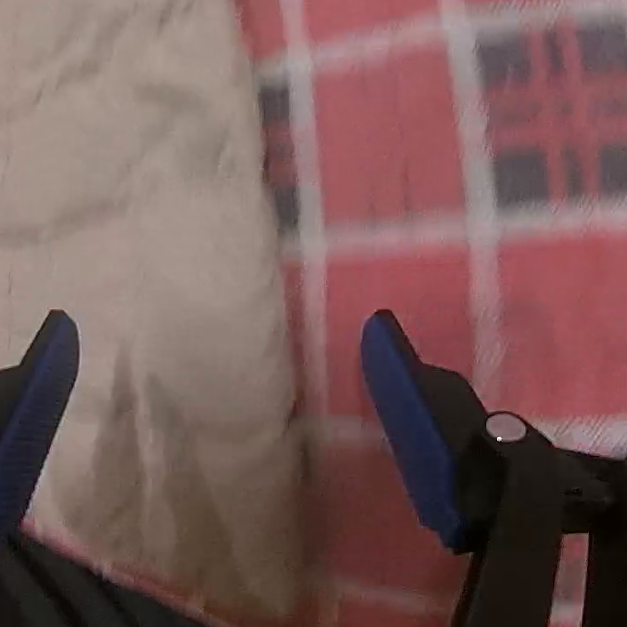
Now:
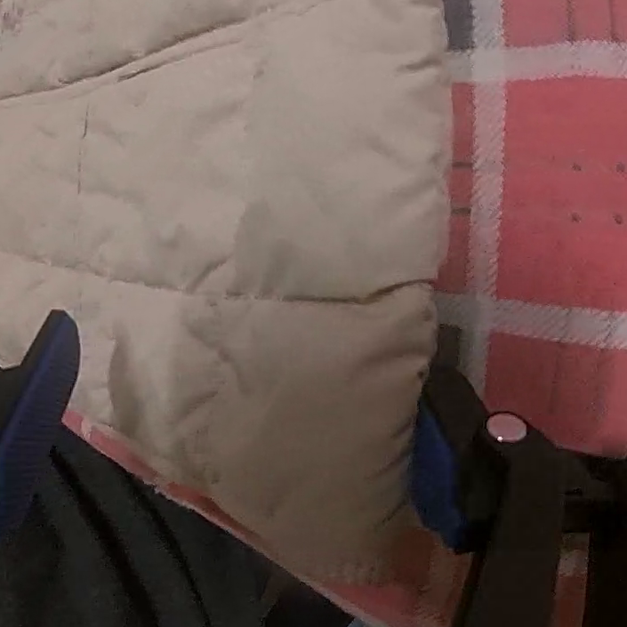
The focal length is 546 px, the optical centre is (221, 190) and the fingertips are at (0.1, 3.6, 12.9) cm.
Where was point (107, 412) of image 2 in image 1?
[54, 515]
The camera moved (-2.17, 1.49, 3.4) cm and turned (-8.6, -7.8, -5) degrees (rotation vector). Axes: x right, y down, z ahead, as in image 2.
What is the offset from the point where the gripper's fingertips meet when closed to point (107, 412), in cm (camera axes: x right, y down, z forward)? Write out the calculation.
In image 1: (54, 515)
Lens distortion: too large to triangulate
Estimated depth ≈ 16.8 cm
Right of the camera ≈ -3.8 cm
Down from the camera ≈ 7.4 cm
Offset = (right, down, depth) - fingertips = (-3.8, 7.4, 16.8) - (0.1, 3.6, 12.9) = (-3.9, 3.8, 3.9) cm
Between the fingers? no
